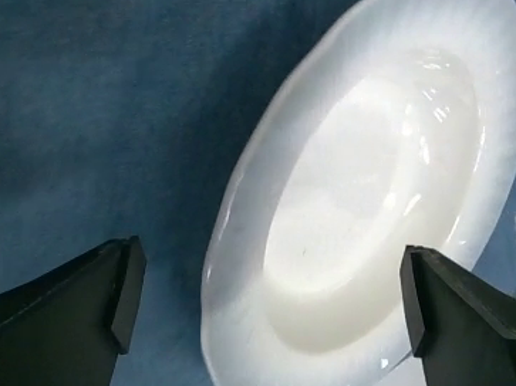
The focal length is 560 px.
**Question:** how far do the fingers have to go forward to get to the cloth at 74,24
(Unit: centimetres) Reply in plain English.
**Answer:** To be level with the cloth at 74,24, the gripper must still advance 4.4 centimetres.

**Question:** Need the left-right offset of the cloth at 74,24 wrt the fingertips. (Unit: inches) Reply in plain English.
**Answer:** In the left-right direction, the cloth at 74,24 is displaced from the claw by 2.0 inches left.

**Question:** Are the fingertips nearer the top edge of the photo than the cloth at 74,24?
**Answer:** No.

